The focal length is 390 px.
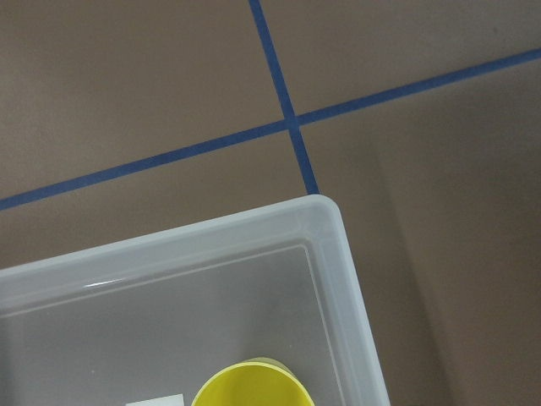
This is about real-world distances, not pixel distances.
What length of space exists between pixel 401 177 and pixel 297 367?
17.7 cm

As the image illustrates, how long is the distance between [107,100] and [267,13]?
17.0 cm

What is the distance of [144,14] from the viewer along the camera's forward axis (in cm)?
37.8

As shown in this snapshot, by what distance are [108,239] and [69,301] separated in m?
0.058

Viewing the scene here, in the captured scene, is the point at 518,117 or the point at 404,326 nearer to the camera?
the point at 404,326

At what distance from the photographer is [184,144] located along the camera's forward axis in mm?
349

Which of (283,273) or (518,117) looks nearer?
(283,273)

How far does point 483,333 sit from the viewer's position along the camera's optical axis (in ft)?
1.000

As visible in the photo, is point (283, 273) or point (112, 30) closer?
point (283, 273)

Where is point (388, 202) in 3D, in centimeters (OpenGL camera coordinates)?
(9.9, 0.2, -33.0)

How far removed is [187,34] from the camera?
372 mm

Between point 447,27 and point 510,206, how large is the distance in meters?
0.173

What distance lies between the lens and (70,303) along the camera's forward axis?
321 millimetres

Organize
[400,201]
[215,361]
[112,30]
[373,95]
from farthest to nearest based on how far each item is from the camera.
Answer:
[112,30], [373,95], [400,201], [215,361]

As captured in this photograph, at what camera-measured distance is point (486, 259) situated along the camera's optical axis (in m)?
0.317

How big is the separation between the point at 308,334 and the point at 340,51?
0.251 meters

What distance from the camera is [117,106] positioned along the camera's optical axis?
35.9cm

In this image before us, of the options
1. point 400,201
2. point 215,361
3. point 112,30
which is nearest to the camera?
point 215,361

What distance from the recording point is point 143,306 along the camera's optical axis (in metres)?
0.318

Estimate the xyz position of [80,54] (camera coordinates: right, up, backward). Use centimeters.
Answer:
(-18.0, 14.3, -37.2)

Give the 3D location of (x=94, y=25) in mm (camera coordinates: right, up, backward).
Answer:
(-170, 173, -378)

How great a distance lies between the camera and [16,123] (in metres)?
0.360

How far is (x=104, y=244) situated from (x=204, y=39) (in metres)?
0.208
